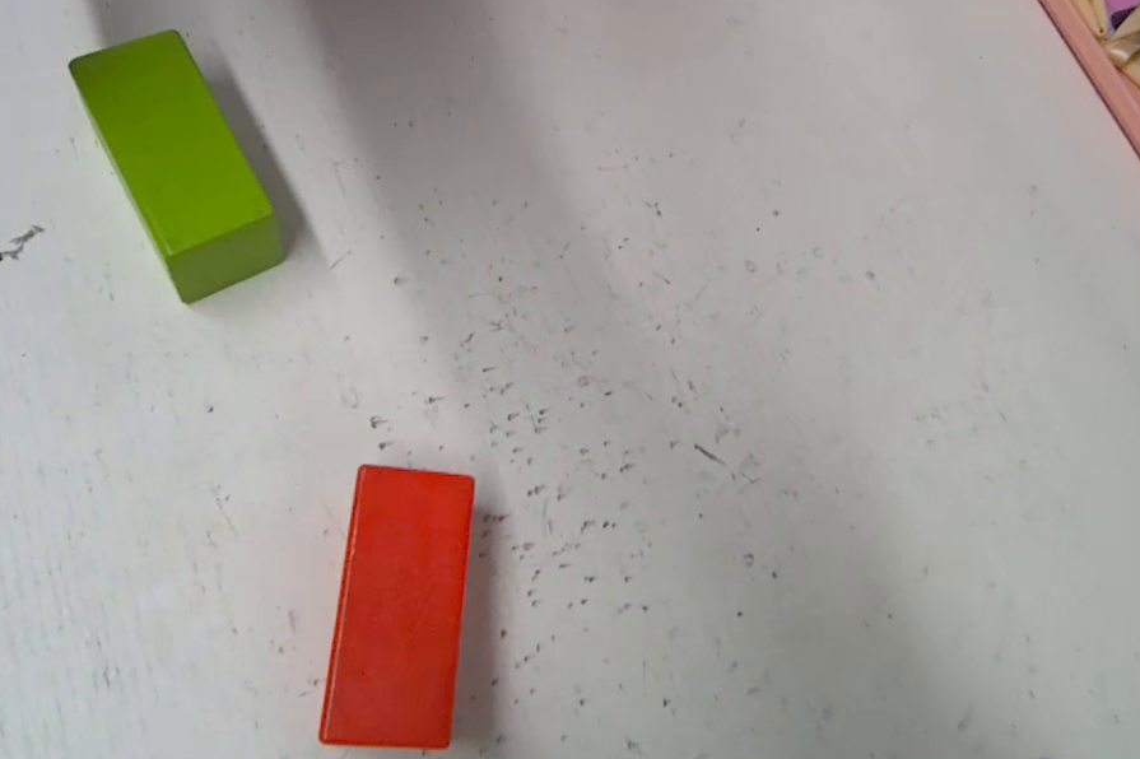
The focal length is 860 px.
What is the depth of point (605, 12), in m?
0.325
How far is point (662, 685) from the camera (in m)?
0.244
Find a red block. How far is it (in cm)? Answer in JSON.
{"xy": [410, 535], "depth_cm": 21.1}
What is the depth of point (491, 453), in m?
0.254
